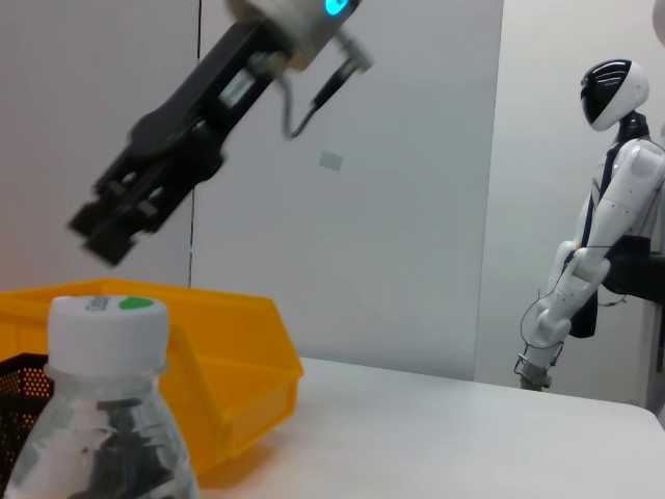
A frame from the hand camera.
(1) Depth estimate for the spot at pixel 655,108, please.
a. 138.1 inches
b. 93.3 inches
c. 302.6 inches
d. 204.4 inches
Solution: b
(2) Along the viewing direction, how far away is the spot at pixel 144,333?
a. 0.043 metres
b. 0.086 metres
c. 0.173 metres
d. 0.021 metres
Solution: c
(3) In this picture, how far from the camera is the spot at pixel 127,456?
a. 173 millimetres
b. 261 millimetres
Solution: a
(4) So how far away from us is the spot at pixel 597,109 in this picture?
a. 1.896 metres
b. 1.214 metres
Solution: a
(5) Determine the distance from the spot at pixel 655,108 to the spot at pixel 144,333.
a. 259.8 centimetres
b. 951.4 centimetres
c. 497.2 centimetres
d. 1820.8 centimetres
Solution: a
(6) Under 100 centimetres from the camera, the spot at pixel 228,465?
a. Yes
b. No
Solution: a
